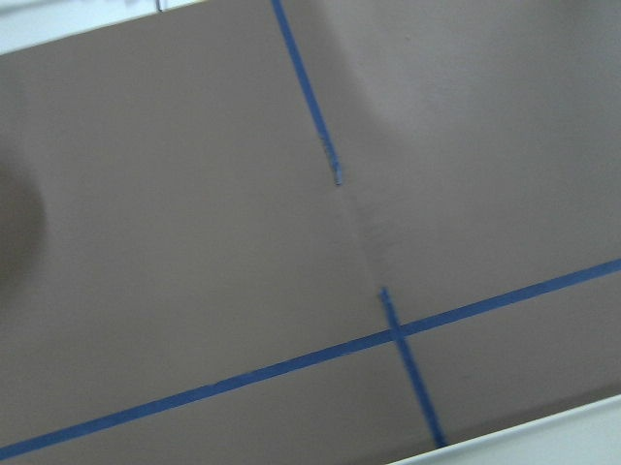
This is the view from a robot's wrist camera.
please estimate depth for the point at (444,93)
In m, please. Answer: I'd estimate 0.457 metres.
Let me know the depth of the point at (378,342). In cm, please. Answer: I'd estimate 38.9 centimetres.
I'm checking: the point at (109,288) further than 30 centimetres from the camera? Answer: Yes.
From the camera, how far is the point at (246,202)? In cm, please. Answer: It's 43.0 centimetres away.
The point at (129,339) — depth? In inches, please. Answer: 15.6 inches from the camera.
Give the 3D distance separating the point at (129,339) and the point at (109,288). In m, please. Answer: Estimated: 0.052 metres.
